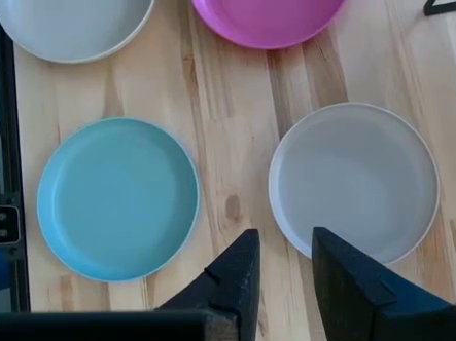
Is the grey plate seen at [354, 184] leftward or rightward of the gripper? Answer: right
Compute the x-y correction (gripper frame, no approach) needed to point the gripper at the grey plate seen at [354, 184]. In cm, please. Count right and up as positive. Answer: (10.3, -7.8)
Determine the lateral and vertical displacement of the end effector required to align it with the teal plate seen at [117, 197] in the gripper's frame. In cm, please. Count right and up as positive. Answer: (-17.4, -9.6)
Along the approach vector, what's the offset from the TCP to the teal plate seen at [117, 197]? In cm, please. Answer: 26.7
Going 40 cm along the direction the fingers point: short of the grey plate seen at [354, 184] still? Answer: no
